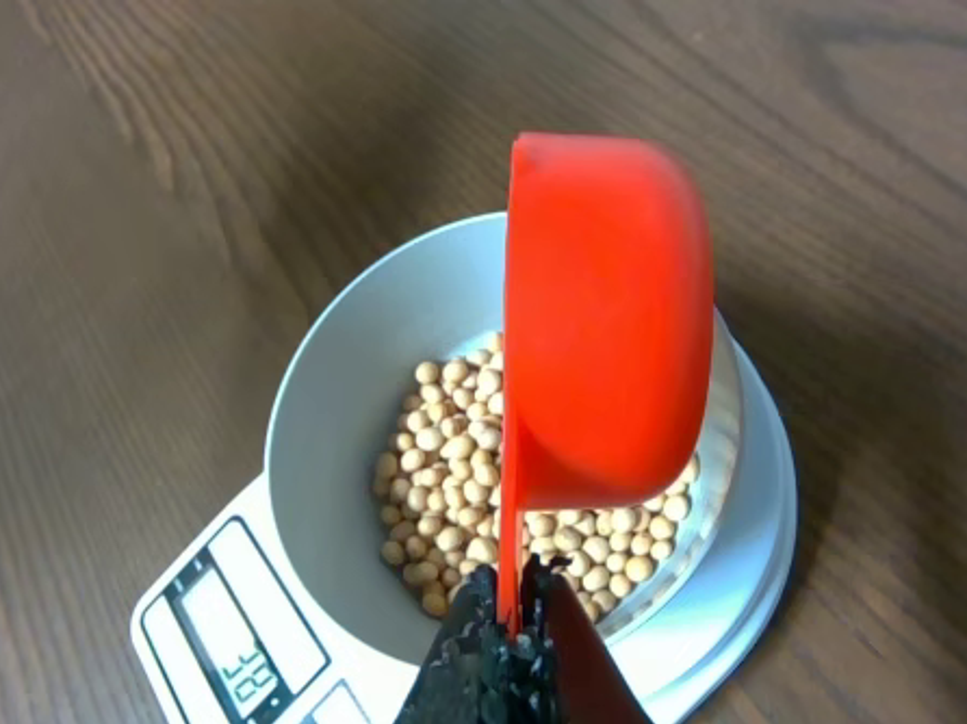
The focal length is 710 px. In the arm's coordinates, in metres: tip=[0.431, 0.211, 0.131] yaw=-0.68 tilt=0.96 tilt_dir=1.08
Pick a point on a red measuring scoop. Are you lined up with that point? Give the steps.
Red measuring scoop: at (610, 259)
Spot straight below the gripper: (609, 717)
Offset right in the picture ≈ 0.021 m
Offset up in the picture ≈ 0.047 m
Picture right, in the arm's axes = (cos(yaw), sin(yaw)) = (cos(-0.68), sin(-0.68)) = (0.778, -0.629)
Picture up, in the arm's axes = (-sin(yaw), cos(yaw)) = (0.629, 0.778)
Move = offset right × picture right + offset up × picture up = 0.021 × (0.778, -0.629) + 0.047 × (0.629, 0.778) = (0.046, 0.023) m
New position = tip + move = (0.431, 0.211) + (0.046, 0.023) = (0.477, 0.234) m
Distance to move = √(0.046² + 0.023²) = 0.051 m
Lined up (within 0.02 m)? 0.051 ≥ 0.02, so no
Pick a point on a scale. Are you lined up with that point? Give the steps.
Scale: at (280, 696)
Spot straight below the gripper: (609, 717)
Offset right in the picture ≈ -0.103 m
Offset up in the picture ≈ 0.004 m
Picture right, in the arm's axes = (cos(yaw), sin(yaw)) = (cos(-0.68), sin(-0.68)) = (0.778, -0.629)
Picture up, in the arm's axes = (-sin(yaw), cos(yaw)) = (0.629, 0.778)
Move = offset right × picture right + offset up × picture up = -0.103 × (0.778, -0.629) + 0.004 × (0.629, 0.778) = (-0.078, 0.068) m
New position = tip + move = (0.431, 0.211) + (-0.078, 0.068) = (0.353, 0.279) m
Distance to move = √((-0.078)² + 0.068²) = 0.103 m
Lined up (within 0.02 m)? 0.103 ≥ 0.02, so no
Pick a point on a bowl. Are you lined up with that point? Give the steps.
Bowl: at (410, 315)
Spot straight below the gripper: (609, 717)
Offset right in the picture ≈ -0.044 m
Offset up in the picture ≈ 0.105 m
Picture right, in the arm's axes = (cos(yaw), sin(yaw)) = (cos(-0.68), sin(-0.68)) = (0.778, -0.629)
Picture up, in the arm's axes = (-sin(yaw), cos(yaw)) = (0.629, 0.778)
Move = offset right × picture right + offset up × picture up = -0.044 × (0.778, -0.629) + 0.105 × (0.629, 0.778) = (0.032, 0.109) m
New position = tip + move = (0.431, 0.211) + (0.032, 0.109) = (0.463, 0.320) m
Distance to move = √(0.032² + 0.109²) = 0.114 m
Lined up (within 0.02 m)? 0.114 ≥ 0.02, so no
